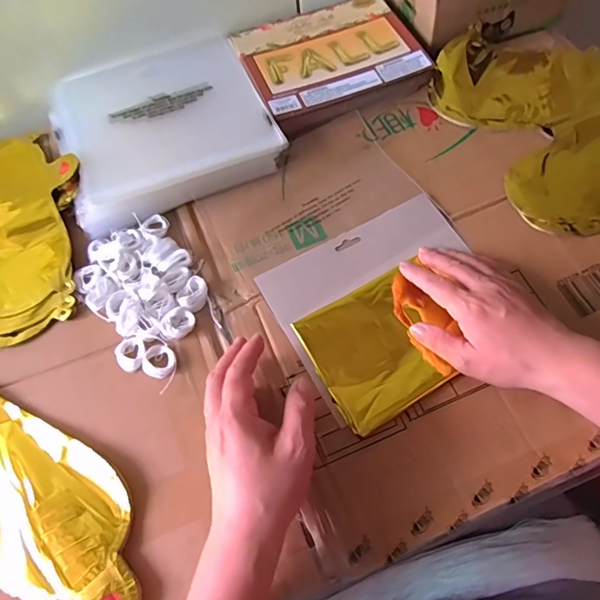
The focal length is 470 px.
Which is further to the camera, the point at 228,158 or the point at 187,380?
the point at 228,158

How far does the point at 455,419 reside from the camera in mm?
376

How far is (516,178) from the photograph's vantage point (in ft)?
1.580

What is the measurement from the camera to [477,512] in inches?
13.47

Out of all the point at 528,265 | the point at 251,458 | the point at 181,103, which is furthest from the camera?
the point at 181,103

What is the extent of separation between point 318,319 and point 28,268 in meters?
0.294

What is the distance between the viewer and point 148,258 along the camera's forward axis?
46.5 cm

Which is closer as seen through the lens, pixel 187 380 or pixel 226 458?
pixel 226 458

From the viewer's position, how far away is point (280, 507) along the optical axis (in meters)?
0.284

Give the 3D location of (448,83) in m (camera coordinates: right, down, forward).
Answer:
(0.172, -0.250, 0.557)

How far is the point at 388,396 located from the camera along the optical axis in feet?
1.260

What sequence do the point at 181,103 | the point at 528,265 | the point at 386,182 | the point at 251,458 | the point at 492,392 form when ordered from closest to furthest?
the point at 251,458
the point at 492,392
the point at 528,265
the point at 386,182
the point at 181,103

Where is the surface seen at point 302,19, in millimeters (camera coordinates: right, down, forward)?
(4, -349, 614)

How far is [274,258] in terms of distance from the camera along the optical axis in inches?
18.35

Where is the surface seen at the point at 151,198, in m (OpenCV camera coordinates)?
(-0.148, -0.100, 0.486)

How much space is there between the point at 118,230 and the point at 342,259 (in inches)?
8.88

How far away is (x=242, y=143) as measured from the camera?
0.507m

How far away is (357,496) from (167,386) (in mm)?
182

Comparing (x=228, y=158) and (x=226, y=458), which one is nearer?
(x=226, y=458)

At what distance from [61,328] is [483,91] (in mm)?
522

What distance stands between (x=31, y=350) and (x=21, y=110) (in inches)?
12.89

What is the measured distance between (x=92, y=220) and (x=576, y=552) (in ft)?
2.042

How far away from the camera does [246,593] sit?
26.9cm
